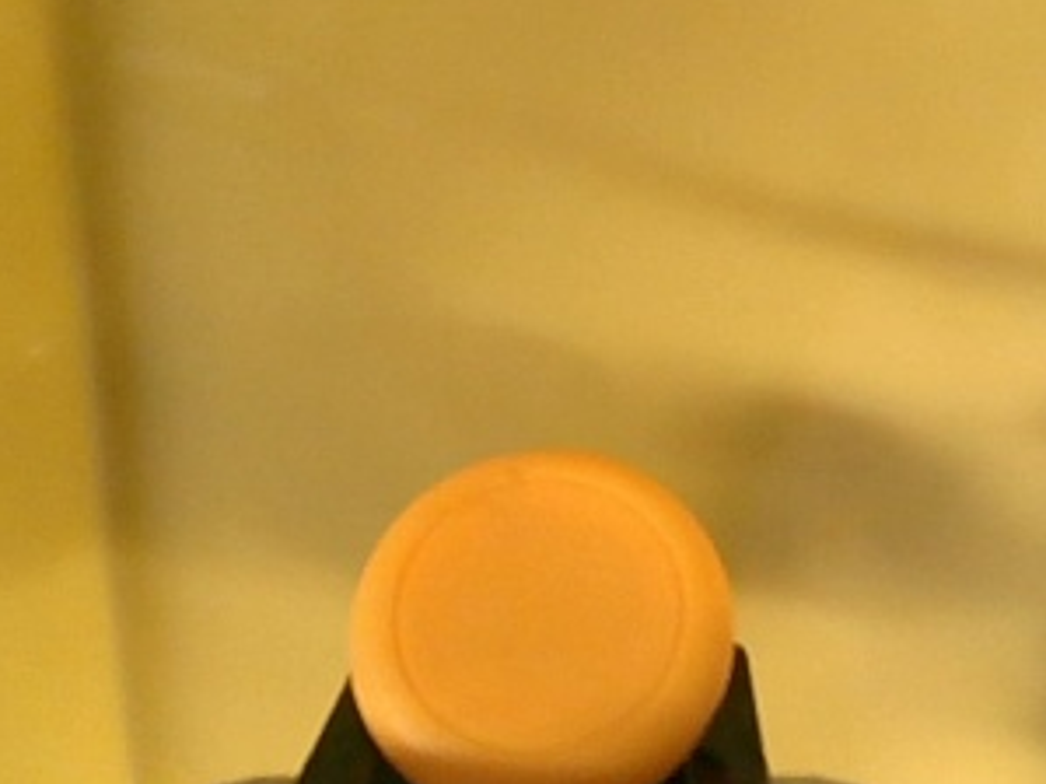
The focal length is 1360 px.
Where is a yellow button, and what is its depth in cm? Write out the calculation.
Location: (543, 607)
Edges: (355, 640), (732, 640)
Apparent span = 732 - 355 = 377 px
True span ≈ 3.7 cm
Distance from the camera = focal length × true span / apparent span = 1360 × 3.7 / 377 = 13.3 cm
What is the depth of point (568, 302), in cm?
18.0
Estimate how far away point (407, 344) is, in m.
0.189
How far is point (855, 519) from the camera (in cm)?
19.0
